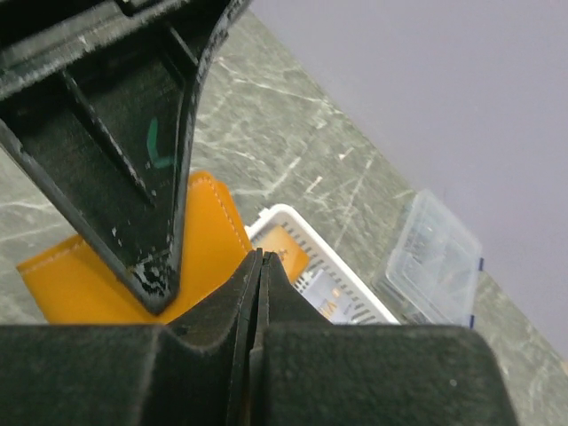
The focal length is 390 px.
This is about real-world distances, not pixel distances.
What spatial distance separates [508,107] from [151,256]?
0.55 m

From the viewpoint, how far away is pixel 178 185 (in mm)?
132

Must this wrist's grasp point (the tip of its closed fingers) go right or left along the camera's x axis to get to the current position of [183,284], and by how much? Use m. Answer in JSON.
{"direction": "left", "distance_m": 0.028}

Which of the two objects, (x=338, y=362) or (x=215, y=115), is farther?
(x=215, y=115)

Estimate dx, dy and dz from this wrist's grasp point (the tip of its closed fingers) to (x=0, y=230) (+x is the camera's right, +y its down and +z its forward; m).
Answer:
(-0.218, -0.004, 0.151)

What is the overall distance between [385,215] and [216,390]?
560 millimetres

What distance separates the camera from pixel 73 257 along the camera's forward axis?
4.90 inches

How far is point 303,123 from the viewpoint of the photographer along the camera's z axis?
0.58 m

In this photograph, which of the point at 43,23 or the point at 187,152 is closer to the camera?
the point at 43,23

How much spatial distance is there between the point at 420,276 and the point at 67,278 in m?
0.45

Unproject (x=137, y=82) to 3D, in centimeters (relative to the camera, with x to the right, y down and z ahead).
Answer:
(-4.8, -4.3, 12.5)

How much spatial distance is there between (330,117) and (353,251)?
0.24 m

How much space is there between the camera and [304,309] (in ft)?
0.29

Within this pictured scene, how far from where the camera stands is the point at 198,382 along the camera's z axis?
4.6 cm

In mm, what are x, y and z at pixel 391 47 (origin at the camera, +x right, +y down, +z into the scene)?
(159, -244, 567)

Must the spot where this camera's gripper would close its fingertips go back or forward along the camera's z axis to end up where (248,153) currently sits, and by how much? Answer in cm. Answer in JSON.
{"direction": "forward", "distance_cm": 34.0}

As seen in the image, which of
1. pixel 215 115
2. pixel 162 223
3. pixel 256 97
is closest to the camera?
pixel 162 223

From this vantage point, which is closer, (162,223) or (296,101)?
(162,223)

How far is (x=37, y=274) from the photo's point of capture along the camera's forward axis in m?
0.12

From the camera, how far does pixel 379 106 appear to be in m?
0.62

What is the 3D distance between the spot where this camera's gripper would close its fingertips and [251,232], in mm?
244

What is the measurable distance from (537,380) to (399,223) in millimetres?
331

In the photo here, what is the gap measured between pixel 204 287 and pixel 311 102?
52.3cm

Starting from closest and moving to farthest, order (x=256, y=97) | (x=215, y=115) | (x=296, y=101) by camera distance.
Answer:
(x=215, y=115)
(x=256, y=97)
(x=296, y=101)

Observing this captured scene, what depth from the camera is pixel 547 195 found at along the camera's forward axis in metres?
0.56

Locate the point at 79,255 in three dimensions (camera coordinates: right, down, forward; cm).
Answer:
(-6.8, 1.4, 12.5)

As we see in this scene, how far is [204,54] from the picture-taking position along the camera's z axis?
0.13 m
